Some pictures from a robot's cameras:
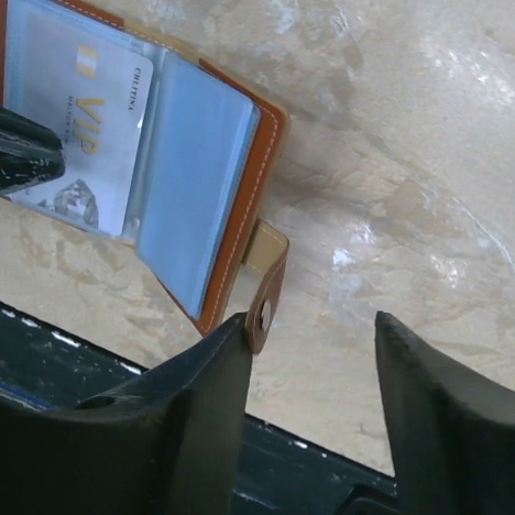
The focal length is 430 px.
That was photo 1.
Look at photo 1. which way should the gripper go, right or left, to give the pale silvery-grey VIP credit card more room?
right
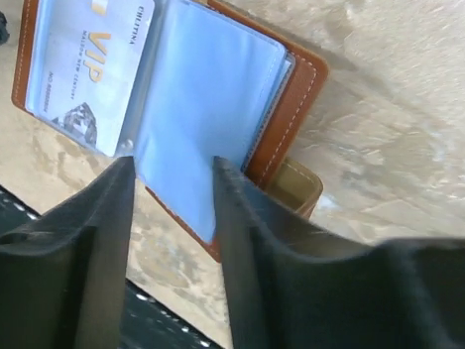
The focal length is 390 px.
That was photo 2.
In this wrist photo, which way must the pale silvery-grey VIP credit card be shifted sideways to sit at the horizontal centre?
right
